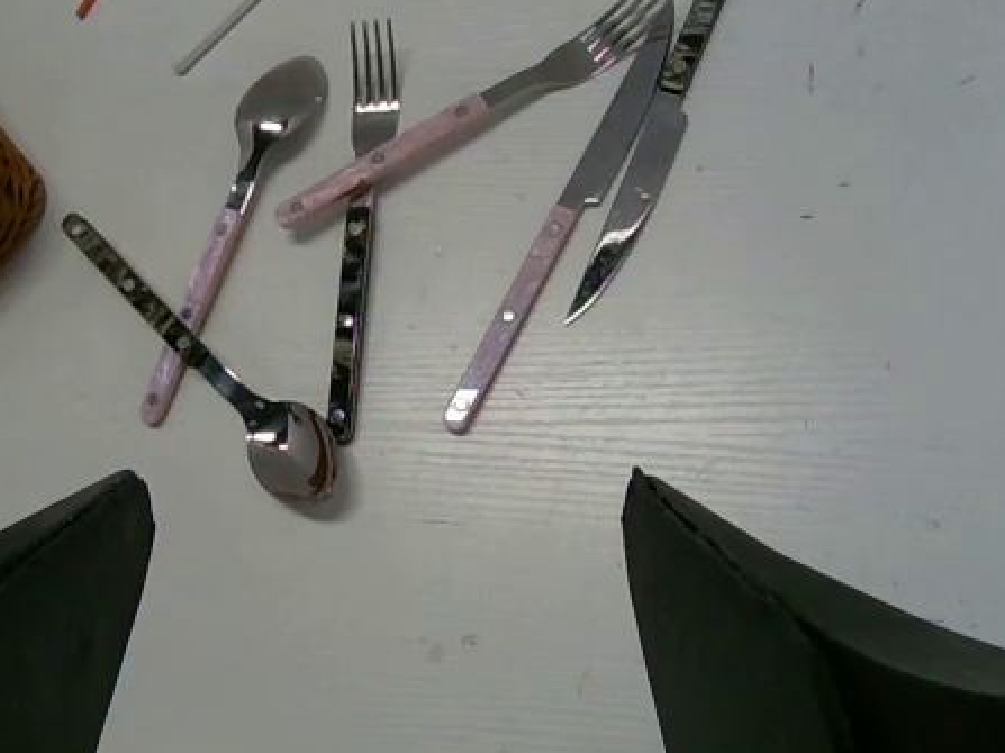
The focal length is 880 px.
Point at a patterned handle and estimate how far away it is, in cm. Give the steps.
Location: (491, 356)
Edge pixels: (450, 430), (567, 210)
Size in pixels = √((567 − 450)² + (430 − 210)²) = 249 px
Physical size ≈ 11.5 cm
Distance = focal length × physical size / size in pixels = 880 × 11.5 / 249 = 40.6 cm
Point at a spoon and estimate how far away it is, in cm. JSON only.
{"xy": [284, 97], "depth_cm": 46.0}
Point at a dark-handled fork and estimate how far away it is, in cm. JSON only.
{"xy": [374, 59], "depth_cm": 45.7}
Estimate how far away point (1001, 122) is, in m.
0.37
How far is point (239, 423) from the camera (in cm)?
42.6
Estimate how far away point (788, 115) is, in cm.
39.4
